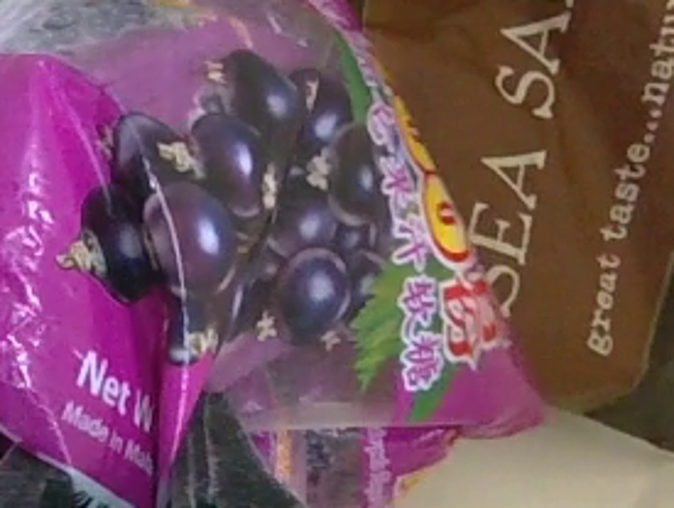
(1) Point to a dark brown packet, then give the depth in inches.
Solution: (569, 160), 10.8in
